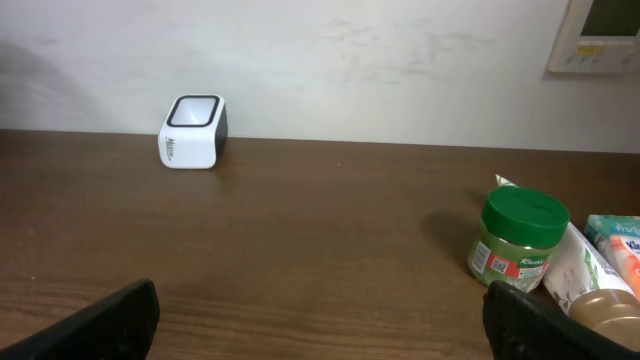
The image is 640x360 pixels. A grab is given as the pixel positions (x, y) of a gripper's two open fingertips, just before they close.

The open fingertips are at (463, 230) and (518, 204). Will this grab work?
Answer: Yes

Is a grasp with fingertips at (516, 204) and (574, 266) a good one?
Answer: Yes

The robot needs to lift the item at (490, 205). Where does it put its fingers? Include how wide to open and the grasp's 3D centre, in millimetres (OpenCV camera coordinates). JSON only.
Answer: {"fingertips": [[469, 214], [572, 251]], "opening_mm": 87, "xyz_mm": [185, 49, 299]}

